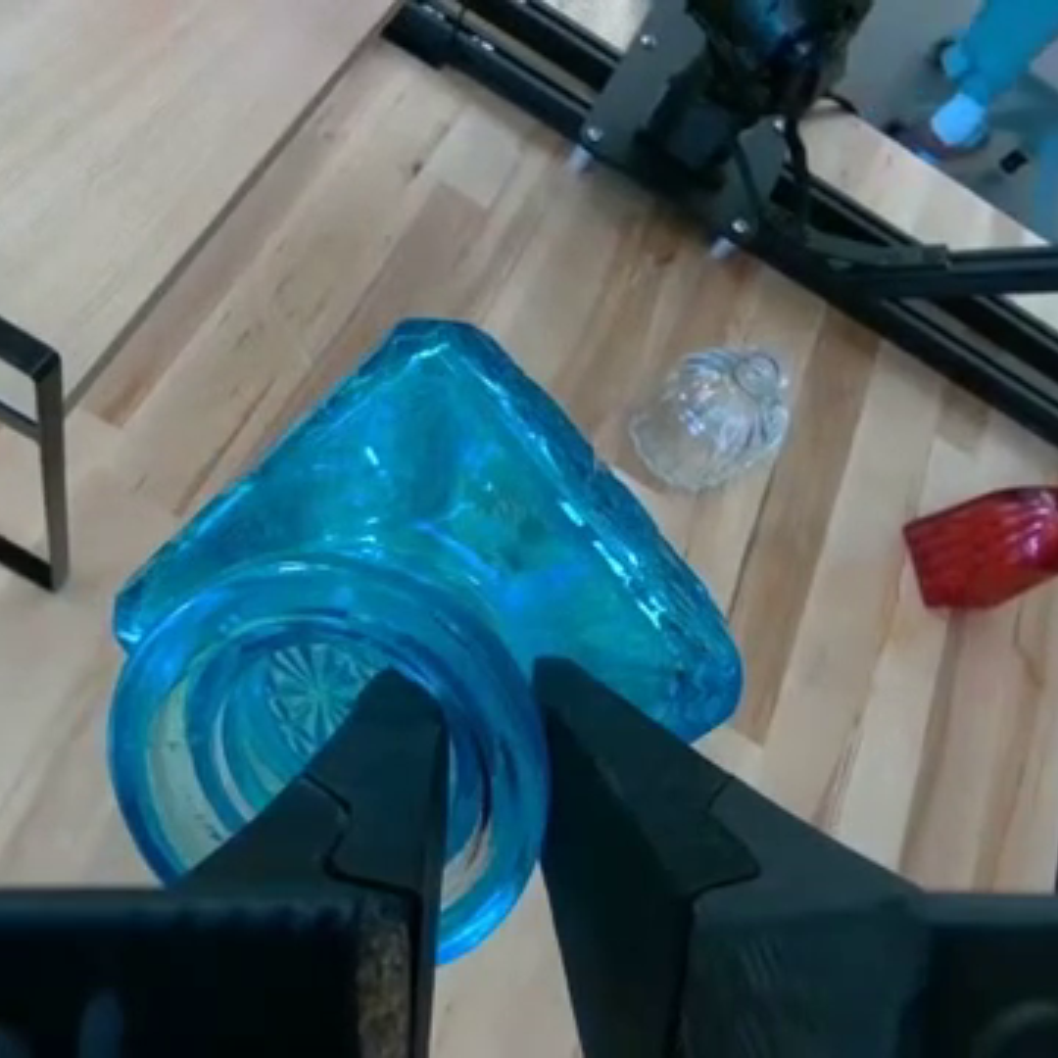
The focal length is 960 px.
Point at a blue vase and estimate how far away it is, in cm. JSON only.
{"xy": [427, 545], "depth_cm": 11.5}
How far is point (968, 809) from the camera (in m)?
0.511
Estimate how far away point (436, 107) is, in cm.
58.8
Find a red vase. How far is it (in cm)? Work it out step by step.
Location: (1009, 539)
Opposite edges: (1013, 489), (1044, 581)
Span in pixels = sqrt((1044 - 1013)**2 + (581 - 489)**2) = 97 px
True span ~ 5.2 cm
Depth = focal length * true span / span in pixels = 960 * 5.2 / 97 = 51.5 cm
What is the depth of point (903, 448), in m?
0.598
